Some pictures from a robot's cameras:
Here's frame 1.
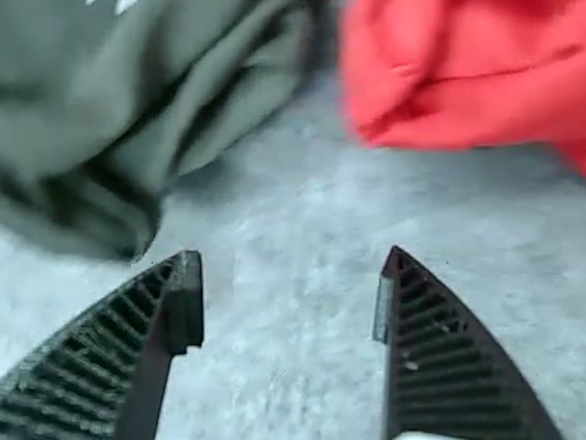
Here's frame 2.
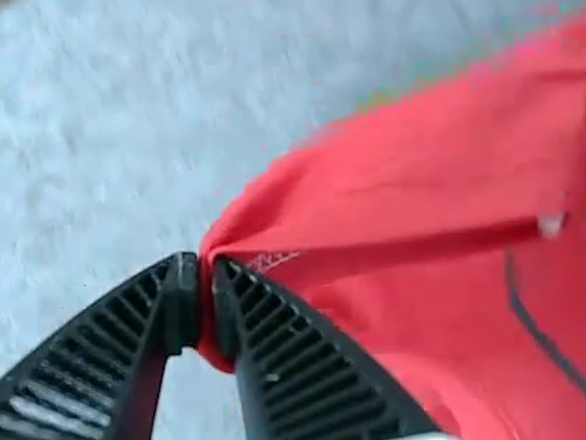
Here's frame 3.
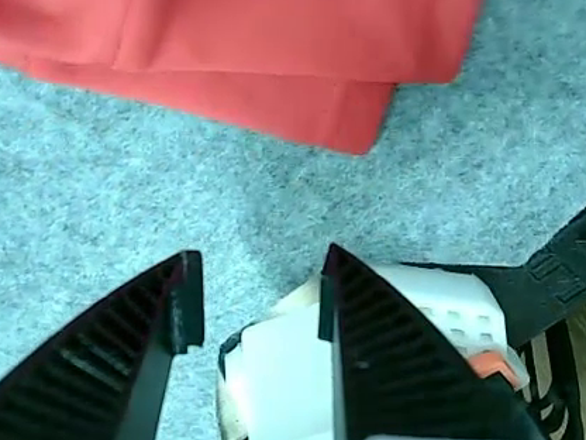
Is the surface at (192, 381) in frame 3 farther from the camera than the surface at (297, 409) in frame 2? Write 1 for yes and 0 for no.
1
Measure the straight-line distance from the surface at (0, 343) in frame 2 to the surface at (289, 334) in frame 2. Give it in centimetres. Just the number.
21.1
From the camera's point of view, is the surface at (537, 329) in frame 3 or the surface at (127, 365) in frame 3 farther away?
surface at (537, 329) in frame 3
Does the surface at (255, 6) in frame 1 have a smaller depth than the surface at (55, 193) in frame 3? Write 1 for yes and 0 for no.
1
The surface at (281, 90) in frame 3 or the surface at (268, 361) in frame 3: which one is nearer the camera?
surface at (281, 90) in frame 3
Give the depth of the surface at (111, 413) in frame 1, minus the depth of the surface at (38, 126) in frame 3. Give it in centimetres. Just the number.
-10.0
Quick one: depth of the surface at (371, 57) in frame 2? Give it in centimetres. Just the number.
26.2
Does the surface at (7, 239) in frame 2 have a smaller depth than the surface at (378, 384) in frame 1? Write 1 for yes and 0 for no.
0
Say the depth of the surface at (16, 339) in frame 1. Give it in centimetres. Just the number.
24.0
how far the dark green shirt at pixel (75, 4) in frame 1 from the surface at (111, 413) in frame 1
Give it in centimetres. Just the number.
12.2
